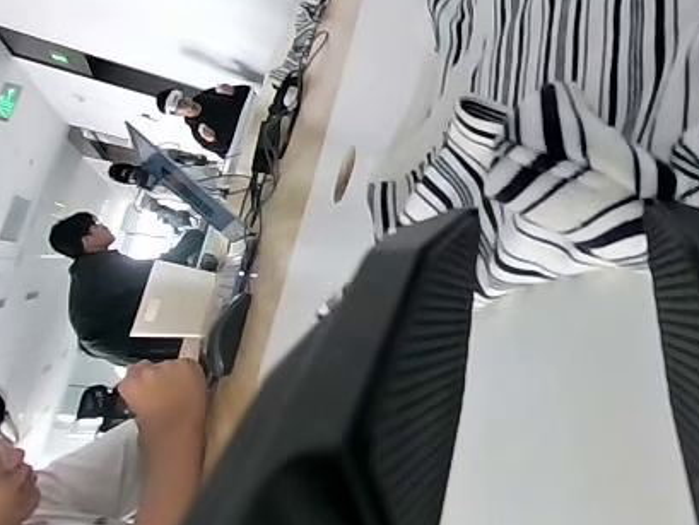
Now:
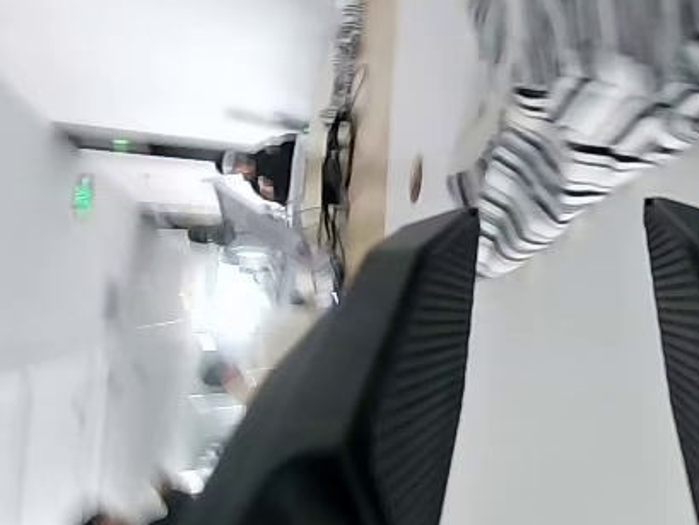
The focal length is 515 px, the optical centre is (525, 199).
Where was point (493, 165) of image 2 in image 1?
[417, 188]
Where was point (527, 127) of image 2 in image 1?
[468, 153]
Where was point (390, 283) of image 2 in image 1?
on the gripper
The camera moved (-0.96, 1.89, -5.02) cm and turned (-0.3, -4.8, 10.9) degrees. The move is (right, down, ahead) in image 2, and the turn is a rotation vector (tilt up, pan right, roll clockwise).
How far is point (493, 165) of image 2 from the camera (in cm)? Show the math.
Match in image 1: (417, 188)
Lens distortion: small
With the camera's turn undone = (417, 188) rotated by (0.3, 4.8, -10.9) degrees = (461, 202)
Disparity in y = 202 - 165 = 37 px
Pixels from centre = 202 - 199 = 3 px
Depth = (focal length * move down - pixels from centre * move ahead) / disparity = (515 * 1.89 - 3 * (-5.02)) / 37 = (973.35 - (-15.06)) / 37 = 988.41 / 37 = 26.7 cm
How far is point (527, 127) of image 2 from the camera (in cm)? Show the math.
Match in image 1: (468, 153)
Lens distortion: small
With the camera's turn undone = (468, 153) rotated by (0.3, 4.8, -10.9) degrees = (503, 158)
Disparity in y = 158 - 127 = 31 px
Pixels from centre = 158 - 199 = -41 px
Depth = (focal length * move down - pixels from centre * move ahead) / disparity = (515 * 1.89 - (-41) * (-5.02)) / 31 = (973.35 - 205.82) / 31 = 767.53 / 31 = 24.8 cm
